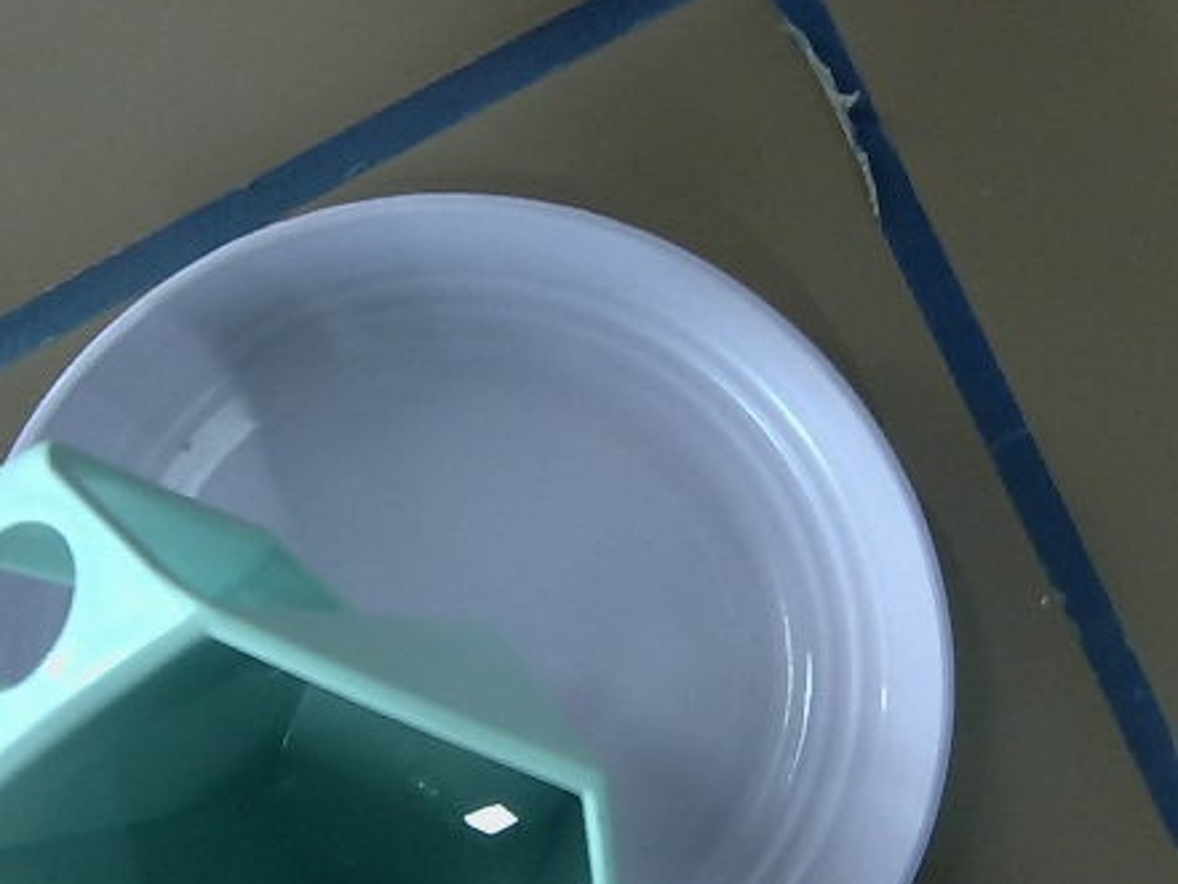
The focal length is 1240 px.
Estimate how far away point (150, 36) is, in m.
0.258
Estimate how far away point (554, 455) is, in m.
0.264
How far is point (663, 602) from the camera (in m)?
0.268
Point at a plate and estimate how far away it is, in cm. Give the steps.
Position in the image: (514, 417)
Opposite edges: (230, 243), (930, 817)
Apparent span = √((930 − 230)² + (817 − 243)²) = 905 px
Real span ≈ 17.9 cm
Depth = focal length × real span / apparent span = 1240 × 17.9 / 905 = 24.5 cm
